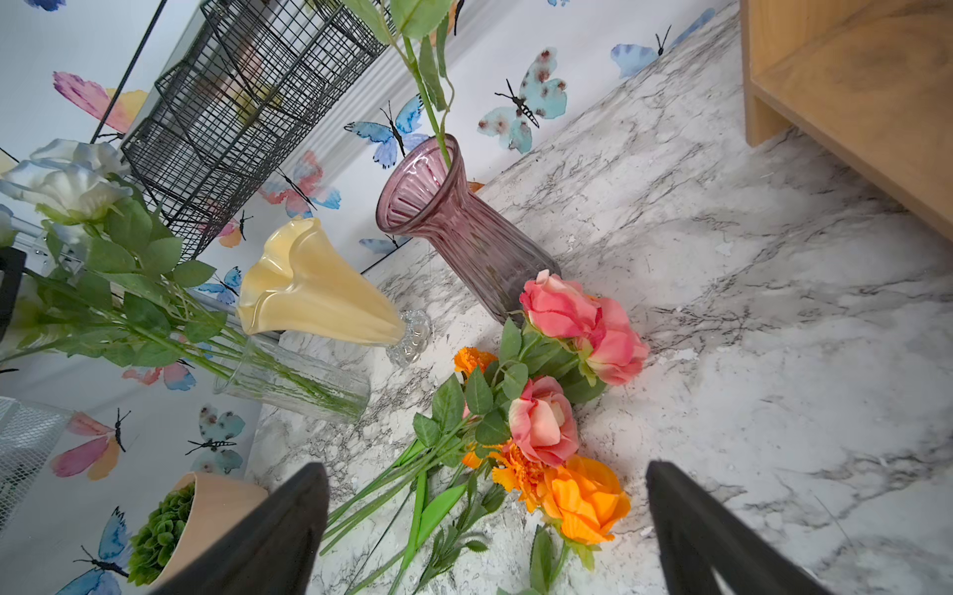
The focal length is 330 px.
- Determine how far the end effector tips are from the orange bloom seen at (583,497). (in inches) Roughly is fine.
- approximately 8 inches
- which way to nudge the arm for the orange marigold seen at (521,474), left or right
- right
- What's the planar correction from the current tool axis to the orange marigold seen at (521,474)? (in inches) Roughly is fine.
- 1 inch right, 7 inches down
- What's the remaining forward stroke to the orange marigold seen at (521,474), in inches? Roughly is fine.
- approximately 5 inches
